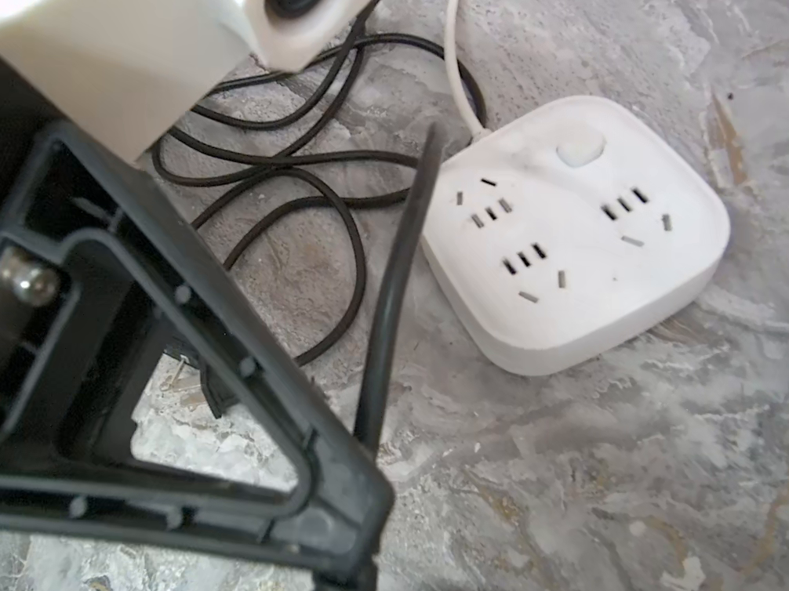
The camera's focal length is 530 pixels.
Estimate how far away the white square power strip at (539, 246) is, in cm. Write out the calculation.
Actual size ≈ 10.1 cm
Edge pixels: (448, 296), (688, 166)
Size in pixels = √((688 − 448)² + (296 − 166)²) = 273 px
Distance = focal length × actual size / size in pixels = 530 × 10.1 / 273 = 19.6 cm
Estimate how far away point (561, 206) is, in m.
0.211
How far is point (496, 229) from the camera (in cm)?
21.6
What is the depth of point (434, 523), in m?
0.207
